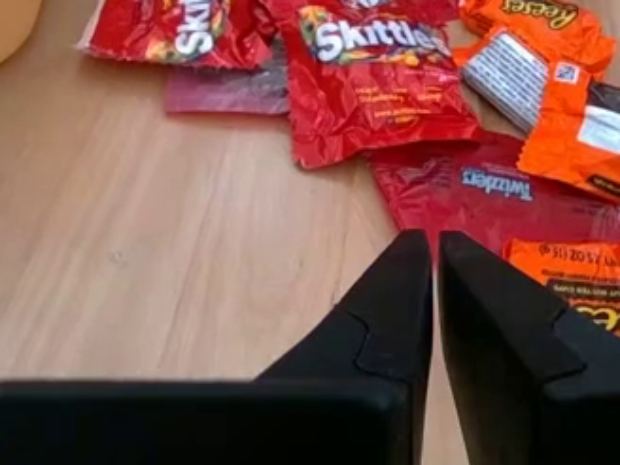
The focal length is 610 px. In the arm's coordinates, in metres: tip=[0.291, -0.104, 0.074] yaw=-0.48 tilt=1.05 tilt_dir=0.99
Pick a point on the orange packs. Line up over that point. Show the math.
Orange packs: at (605, 133)
Going straight down, the gripper lands at: (369, 408)
Gap right in the picture ≈ 0.078 m
Gap up in the picture ≈ 0.090 m
Picture right, in the arm's axes = (cos(yaw), sin(yaw)) = (cos(-0.48), sin(-0.48)) = (0.887, -0.462)
Picture up, in the arm's axes = (-sin(yaw), cos(yaw)) = (0.462, 0.887)
Move = gap right × picture right + gap up × picture up = 0.078 × (0.887, -0.462) + 0.090 × (0.462, 0.887) = (0.111, 0.044) m
Target = tip + move = (0.291, -0.104) + (0.111, 0.044) = (0.402, -0.060) m
Distance to move = √(0.111² + 0.044²) = 0.119 m
Lined up before moving (within 0.02 m)? 0.119 ≥ 0.02, so no
